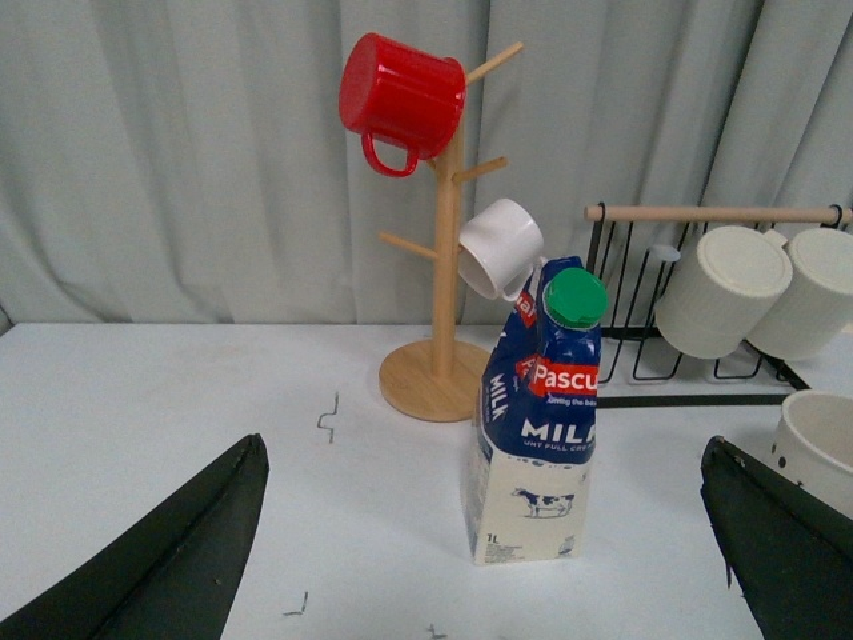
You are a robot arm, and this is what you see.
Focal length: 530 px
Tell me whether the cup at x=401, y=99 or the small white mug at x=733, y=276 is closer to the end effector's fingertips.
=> The cup is the nearer one.
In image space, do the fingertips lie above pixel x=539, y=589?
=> Yes.
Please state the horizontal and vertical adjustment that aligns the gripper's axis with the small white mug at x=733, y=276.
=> It's 0.234 m to the right and 0.104 m down in the gripper's frame.
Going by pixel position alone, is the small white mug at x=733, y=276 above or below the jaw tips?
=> The small white mug at x=733, y=276 appears above the jaw tips in the camera image.
